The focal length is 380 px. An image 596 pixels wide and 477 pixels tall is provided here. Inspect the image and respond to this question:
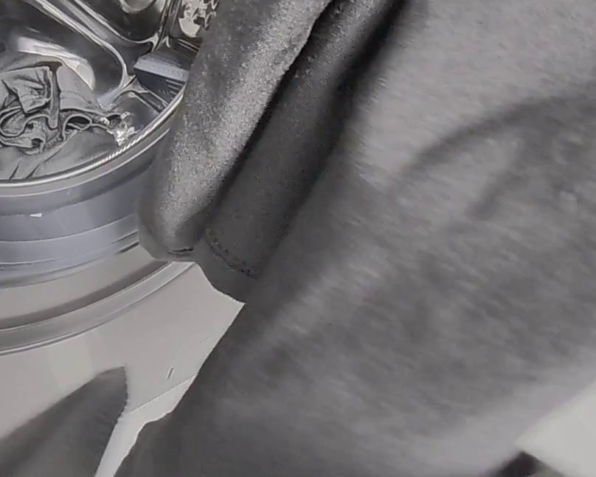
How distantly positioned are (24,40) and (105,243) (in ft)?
1.028

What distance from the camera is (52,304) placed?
9.63 inches

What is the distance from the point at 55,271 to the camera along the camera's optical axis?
0.230 meters

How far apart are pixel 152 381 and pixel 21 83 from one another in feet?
1.221

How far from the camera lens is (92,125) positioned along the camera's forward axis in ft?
1.106

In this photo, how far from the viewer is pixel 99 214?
26.2 cm

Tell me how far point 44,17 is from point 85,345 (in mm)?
374

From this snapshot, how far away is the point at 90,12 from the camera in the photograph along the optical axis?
1.258ft

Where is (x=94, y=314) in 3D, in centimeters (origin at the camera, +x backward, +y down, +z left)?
(-28.4, 6.6, 16.2)

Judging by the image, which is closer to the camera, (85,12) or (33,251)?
(33,251)

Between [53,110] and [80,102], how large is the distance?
0.028 meters

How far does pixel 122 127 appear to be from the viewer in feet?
1.189

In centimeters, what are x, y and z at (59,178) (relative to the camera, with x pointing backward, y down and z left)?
(-27.5, -4.4, 19.5)

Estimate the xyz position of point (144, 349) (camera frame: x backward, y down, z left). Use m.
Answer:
(-0.379, 0.120, 0.156)

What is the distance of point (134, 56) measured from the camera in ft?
1.552

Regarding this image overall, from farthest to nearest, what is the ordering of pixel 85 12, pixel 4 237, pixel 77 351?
pixel 85 12, pixel 77 351, pixel 4 237

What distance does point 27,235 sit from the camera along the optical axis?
212 millimetres

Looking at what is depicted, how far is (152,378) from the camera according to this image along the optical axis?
0.440 m

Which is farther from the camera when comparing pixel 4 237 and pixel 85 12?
pixel 85 12

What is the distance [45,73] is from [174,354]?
0.348 m

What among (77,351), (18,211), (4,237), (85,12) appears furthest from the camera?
(85,12)

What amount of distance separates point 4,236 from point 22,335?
0.083 m

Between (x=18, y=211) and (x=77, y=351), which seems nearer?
(x=18, y=211)
